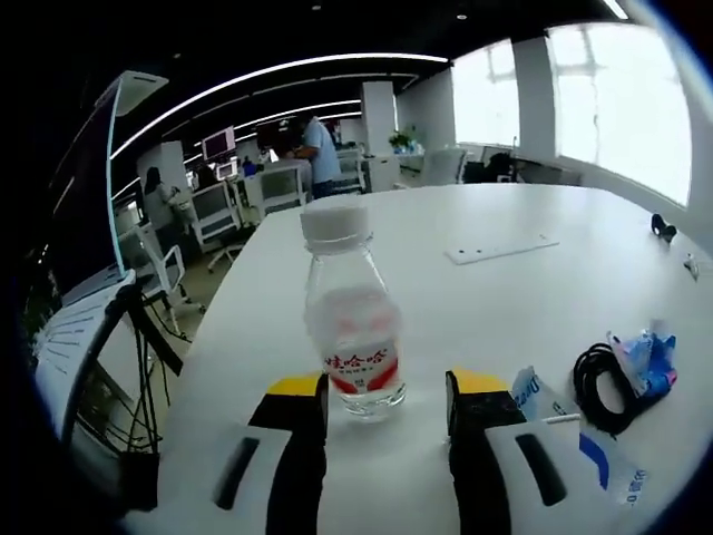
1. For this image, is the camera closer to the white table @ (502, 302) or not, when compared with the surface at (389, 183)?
Yes.
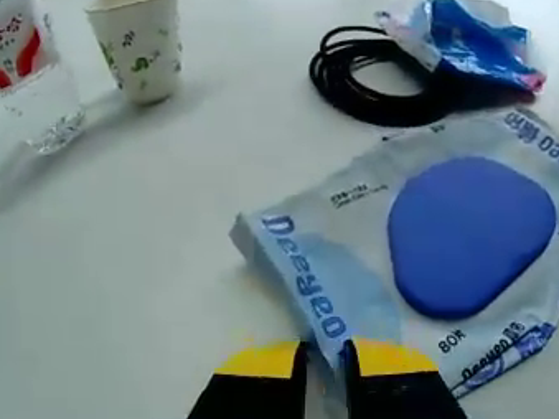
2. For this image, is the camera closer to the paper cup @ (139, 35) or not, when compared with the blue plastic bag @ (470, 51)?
Yes.
